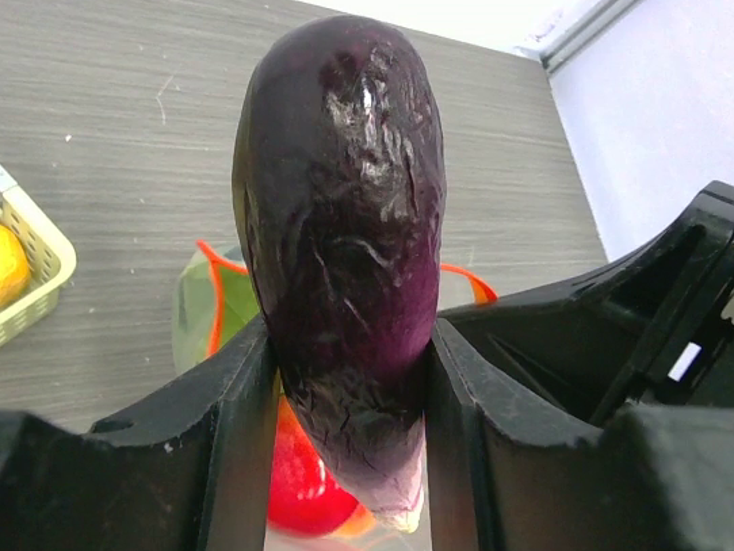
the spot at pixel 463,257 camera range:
58.8 cm
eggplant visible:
Yes
